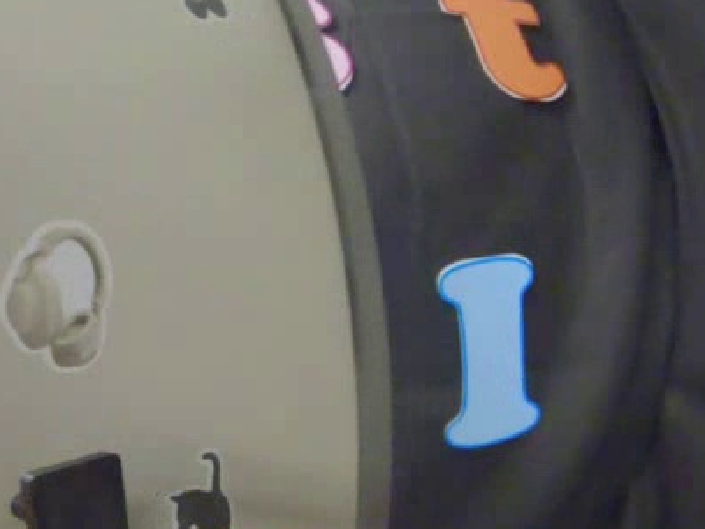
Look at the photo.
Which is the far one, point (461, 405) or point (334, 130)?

Point (461, 405).

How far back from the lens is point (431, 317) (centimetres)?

80.3 cm.

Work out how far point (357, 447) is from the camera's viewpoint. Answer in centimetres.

32.0 cm.

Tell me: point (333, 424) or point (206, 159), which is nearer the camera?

Point (206, 159).

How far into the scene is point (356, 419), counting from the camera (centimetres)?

32.0 cm.

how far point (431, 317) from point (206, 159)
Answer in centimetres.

60.4 cm.

